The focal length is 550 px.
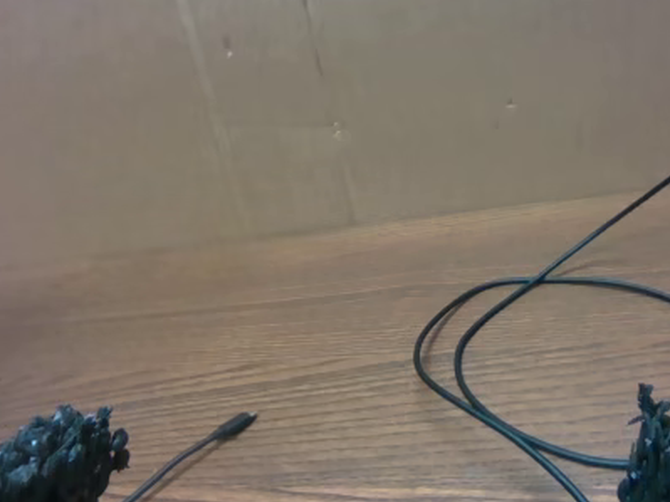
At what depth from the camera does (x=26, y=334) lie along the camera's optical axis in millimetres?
608

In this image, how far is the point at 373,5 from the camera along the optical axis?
550mm

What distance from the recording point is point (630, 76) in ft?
1.699

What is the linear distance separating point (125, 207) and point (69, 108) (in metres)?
0.136

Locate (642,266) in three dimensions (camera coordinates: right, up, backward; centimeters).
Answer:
(25.9, -1.3, -44.0)

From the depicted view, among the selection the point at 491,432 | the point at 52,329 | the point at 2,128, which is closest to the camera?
the point at 491,432

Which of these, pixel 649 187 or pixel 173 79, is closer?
pixel 649 187

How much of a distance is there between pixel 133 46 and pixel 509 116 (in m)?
0.430

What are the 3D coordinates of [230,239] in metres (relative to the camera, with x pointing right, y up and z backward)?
(-0.132, 0.015, -0.714)

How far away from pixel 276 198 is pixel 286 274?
0.124 metres

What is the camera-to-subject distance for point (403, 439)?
340mm

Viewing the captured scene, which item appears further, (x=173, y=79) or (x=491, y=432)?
(x=173, y=79)

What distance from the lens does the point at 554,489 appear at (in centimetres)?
28.1

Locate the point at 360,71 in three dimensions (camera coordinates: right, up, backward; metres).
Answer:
(0.028, 0.193, -0.582)

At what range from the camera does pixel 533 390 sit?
347mm

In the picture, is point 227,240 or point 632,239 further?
point 227,240

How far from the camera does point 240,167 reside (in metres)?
0.665

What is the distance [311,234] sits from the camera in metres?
0.668

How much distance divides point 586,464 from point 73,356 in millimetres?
462

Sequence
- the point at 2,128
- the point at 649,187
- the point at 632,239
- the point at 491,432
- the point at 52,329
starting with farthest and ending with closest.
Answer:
1. the point at 2,128
2. the point at 52,329
3. the point at 649,187
4. the point at 632,239
5. the point at 491,432

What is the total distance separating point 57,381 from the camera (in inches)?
19.88

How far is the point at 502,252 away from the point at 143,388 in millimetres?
343

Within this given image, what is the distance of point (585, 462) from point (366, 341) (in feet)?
0.635
